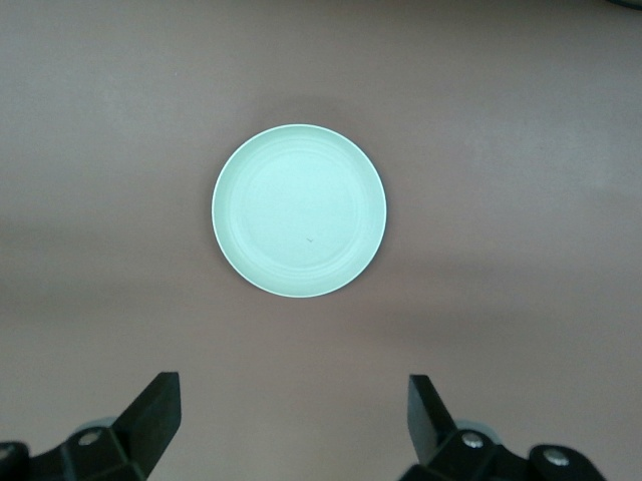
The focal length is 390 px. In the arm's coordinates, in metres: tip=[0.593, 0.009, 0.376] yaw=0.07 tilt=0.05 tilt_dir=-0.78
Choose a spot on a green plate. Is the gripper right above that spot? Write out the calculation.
Green plate: at (300, 209)
Where the gripper would land: (304, 246)
Offset right in the image ≈ -0.004 m
Offset up in the image ≈ 0.048 m
Image right, in the arm's axes = (cos(yaw), sin(yaw)) = (cos(0.07), sin(0.07)) = (0.998, 0.070)
Image up, in the arm's axes = (-sin(yaw), cos(yaw)) = (-0.070, 0.998)
Move = offset right · image right + offset up · image up = -0.004 · (0.998, 0.070) + 0.048 · (-0.070, 0.998) = (-0.007, 0.048) m
New position = tip + move = (0.593, 0.009) + (-0.007, 0.048) = (0.586, 0.057) m
Length of the move = √((-0.007)² + 0.048²) = 0.049 m
Lined up (within 0.02 m)? 0.049 ≥ 0.02, so no
